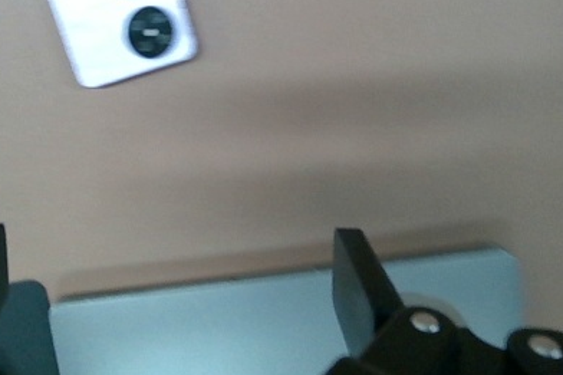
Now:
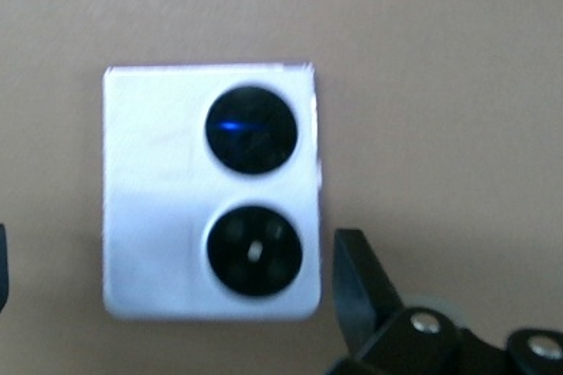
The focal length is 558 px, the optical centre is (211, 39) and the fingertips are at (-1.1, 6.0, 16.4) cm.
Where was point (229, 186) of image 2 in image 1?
[127, 2]
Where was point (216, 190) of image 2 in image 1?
[121, 7]
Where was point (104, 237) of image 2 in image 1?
[69, 50]
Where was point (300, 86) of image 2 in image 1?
out of view
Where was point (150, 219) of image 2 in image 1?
[91, 33]
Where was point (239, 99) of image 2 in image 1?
out of view
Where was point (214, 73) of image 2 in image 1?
out of view
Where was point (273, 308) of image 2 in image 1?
[168, 58]
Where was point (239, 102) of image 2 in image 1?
out of view
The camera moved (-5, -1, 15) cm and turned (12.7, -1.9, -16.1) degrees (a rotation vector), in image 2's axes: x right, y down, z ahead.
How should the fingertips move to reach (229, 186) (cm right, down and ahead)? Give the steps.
Match in image 1: (127, 2)
Lens distortion: small
Without the rotation = (127, 2) rotated by (-12.7, 1.9, 16.1) degrees = (141, 105)
Shift in x = 141 − 229 = -88 px
Pixels from centre = 141 − 211 = -70 px
Depth = (focal length × move right − pixels from centre × move ahead) ÷ shift = (558 × (-5) − (-70) × 15) ÷ (-88) = (-2790 − (-1050)) ÷ (-88) = -1740 ÷ (-88) = 19.8 cm
Right of the camera = (x − centre x) × depth ÷ focal length = (229 − 211) × 19.8 ÷ 558 = 0.6 cm
Down from the camera = (y − centre y) × depth ÷ focal length = (186 − 39) × 19.8 ÷ 558 = 5.2 cm
Offset = (right, down, depth) − fingertips = (0.6, 5.2, 19.8) − (-1.1, 6.0, 16.4) = (1.7, -0.8, 3.4) cm
Would closing now pinch that exact spot? no
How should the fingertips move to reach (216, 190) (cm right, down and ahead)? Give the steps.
Match in image 1: (121, 7)
Lens distortion: small
Without the rotation = (121, 7) rotated by (-12.7, 1.9, 16.1) degrees = (134, 108)
Shift in x = 134 − 216 = -82 px
Pixels from centre = 134 − 211 = -77 px
Depth = (focal length × move right − pixels from centre × move ahead) ÷ shift = (558 × (-5) − (-77) × 15) ÷ (-82) = (-2790 − (-1155)) ÷ (-82) = -1635 ÷ (-82) = 19.9 cm
Right of the camera = (x − centre x) × depth ÷ focal length = (216 − 211) × 19.9 ÷ 558 = 0.2 cm
Down from the camera = (y − centre y) × depth ÷ focal length = (190 − 39) × 19.9 ÷ 558 = 5.4 cm
Offset = (right, down, depth) − fingertips = (0.2, 5.4, 19.9) − (-1.1, 6.0, 16.4) = (1.3, -0.6, 3.5) cm
Would closing now pinch that exact spot? no
